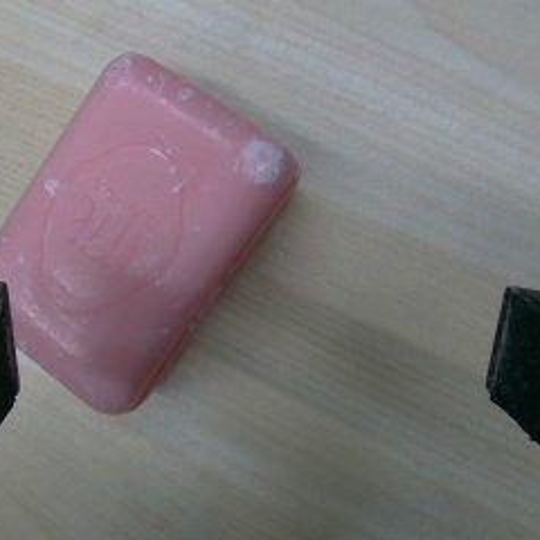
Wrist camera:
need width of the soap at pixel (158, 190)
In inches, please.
2.0
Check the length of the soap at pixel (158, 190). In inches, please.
2.9
